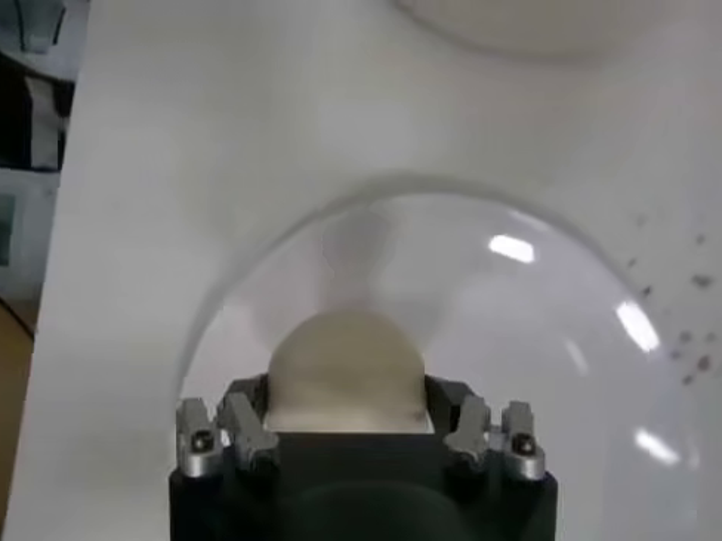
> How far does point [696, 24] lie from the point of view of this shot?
Measured from the camera, point [696, 24] is 0.385 m away.
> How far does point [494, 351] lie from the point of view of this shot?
Measured from the camera, point [494, 351] is 0.323 m away.
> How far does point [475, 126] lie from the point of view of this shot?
Measured from the camera, point [475, 126] is 0.351 m away.
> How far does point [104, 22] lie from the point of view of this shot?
Measured from the camera, point [104, 22] is 0.329 m away.
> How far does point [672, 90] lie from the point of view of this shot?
Measured from the camera, point [672, 90] is 0.374 m away.
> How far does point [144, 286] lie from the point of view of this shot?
Measured from the camera, point [144, 286] is 0.305 m away.
